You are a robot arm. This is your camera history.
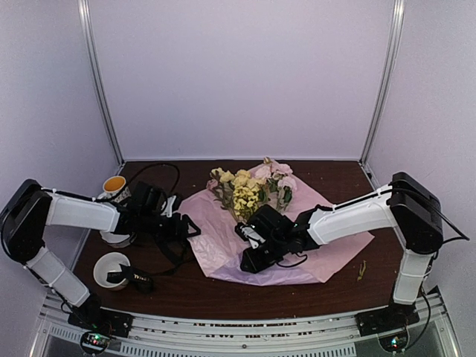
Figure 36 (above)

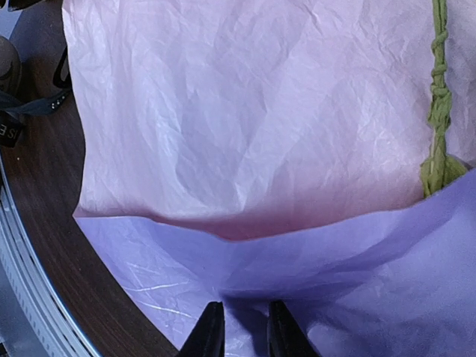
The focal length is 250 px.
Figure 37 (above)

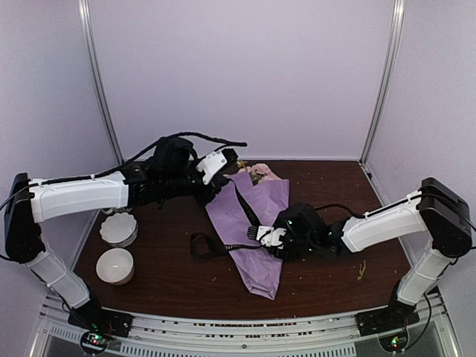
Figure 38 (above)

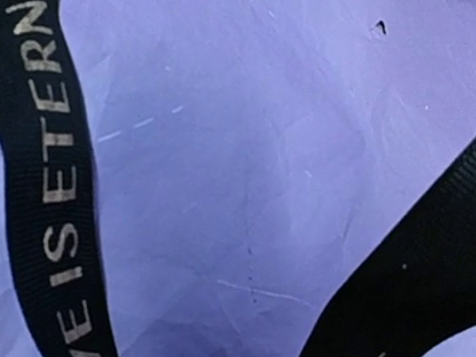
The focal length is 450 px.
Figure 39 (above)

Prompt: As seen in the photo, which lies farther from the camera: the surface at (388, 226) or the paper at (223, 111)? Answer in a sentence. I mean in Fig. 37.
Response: The paper at (223, 111) is farther.

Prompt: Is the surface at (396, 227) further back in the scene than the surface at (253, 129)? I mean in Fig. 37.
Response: Nope.

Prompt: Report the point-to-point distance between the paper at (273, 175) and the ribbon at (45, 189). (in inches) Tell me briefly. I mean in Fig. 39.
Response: 2.5 in

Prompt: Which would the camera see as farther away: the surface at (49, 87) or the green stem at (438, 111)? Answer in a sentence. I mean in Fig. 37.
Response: It's the surface at (49, 87).

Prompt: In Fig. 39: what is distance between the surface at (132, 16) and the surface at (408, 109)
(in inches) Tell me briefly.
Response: About 4.1 in apart.

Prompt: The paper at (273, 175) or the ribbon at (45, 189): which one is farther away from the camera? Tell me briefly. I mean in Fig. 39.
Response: The paper.

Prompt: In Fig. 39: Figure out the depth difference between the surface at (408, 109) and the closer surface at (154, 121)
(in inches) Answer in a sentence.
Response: It's 2.2 in deeper.

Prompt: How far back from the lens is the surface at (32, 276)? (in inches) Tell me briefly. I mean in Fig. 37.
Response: Looks like 7.8 in.

